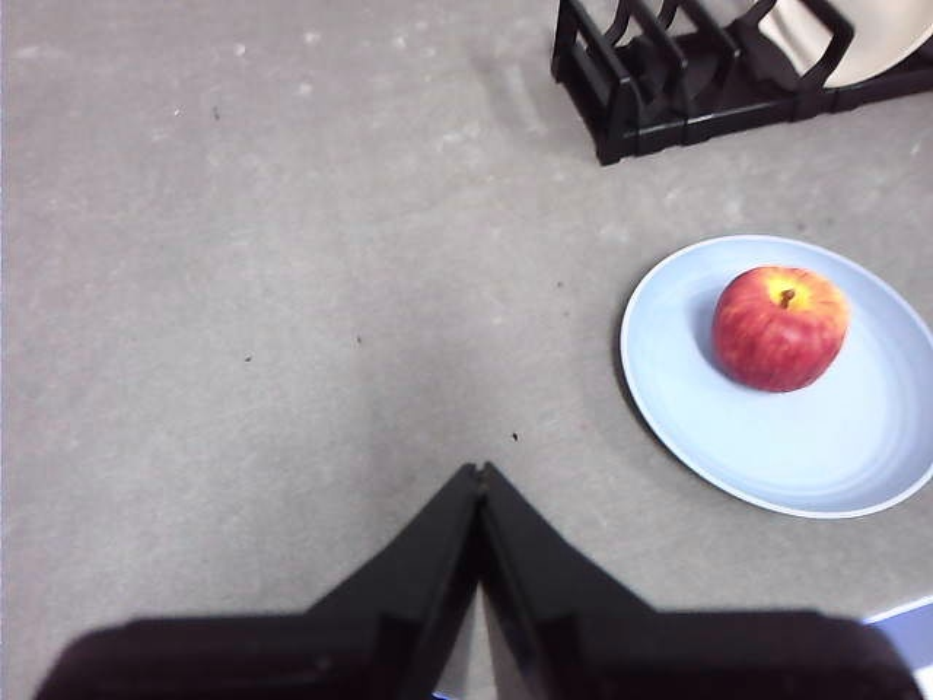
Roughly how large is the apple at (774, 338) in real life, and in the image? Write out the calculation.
Actual size: about 7.5 cm
Opposite edges: (758, 388), (798, 268)
Size in pixels = sqrt((798 - 758)^2 + (388 - 268)^2) = 126 px
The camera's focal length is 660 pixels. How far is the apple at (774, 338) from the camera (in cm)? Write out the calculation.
Distance from the camera = focal length * actual size / size in pixels = 660 * 7.5 / 126 = 39.3 cm
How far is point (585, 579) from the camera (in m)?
0.09
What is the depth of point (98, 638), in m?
0.06
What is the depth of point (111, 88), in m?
0.57
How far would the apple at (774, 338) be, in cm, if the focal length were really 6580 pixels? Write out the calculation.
Distance from the camera = focal length * actual size / size in pixels = 6580 * 7.5 / 126 = 391.7 cm
